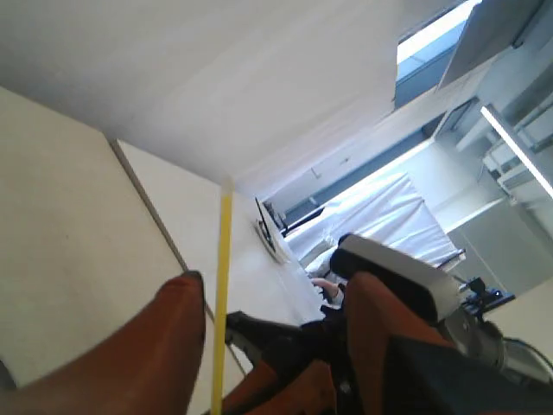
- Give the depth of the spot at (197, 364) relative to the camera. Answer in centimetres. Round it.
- roughly 11 cm
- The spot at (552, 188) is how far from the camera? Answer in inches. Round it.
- roughly 137 in
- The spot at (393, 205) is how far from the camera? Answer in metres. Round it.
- roughly 3.17 m
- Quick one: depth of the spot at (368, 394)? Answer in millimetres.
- roughly 100 mm
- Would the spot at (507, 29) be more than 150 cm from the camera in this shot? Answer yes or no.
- yes
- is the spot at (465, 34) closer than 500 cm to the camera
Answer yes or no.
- yes
